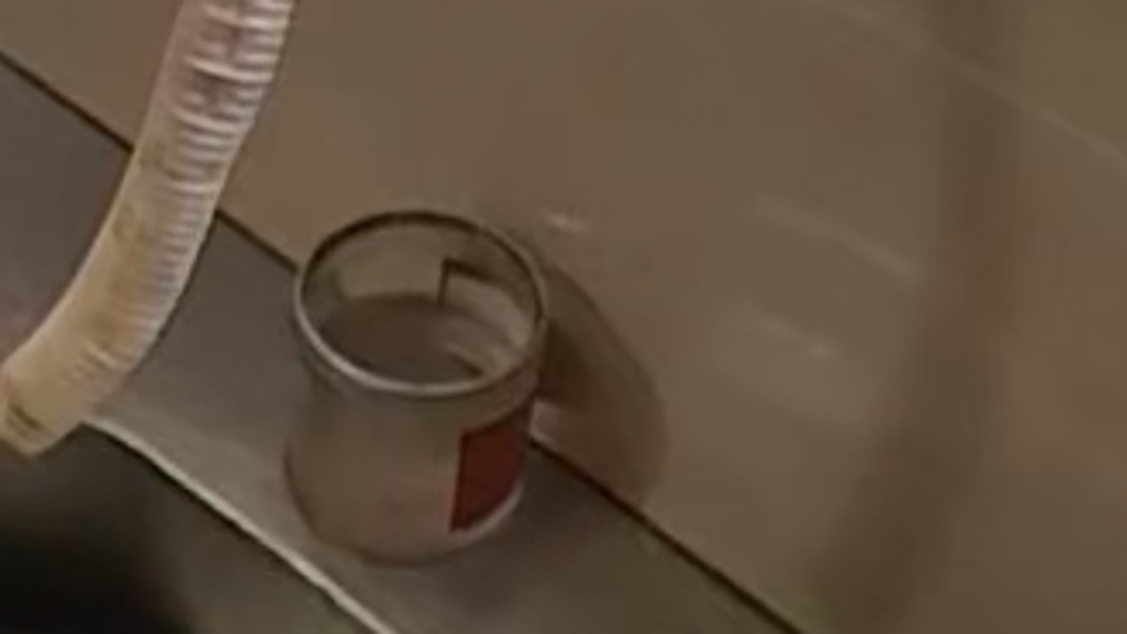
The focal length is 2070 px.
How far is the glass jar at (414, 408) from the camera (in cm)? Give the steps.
Edges: (414, 209), (414, 561)
Real span ≈ 12.1 cm
Span in pixels = 561 − 209 = 352 px
Depth = focal length × real span / span in pixels = 2070 × 12.1 / 352 = 71.2 cm
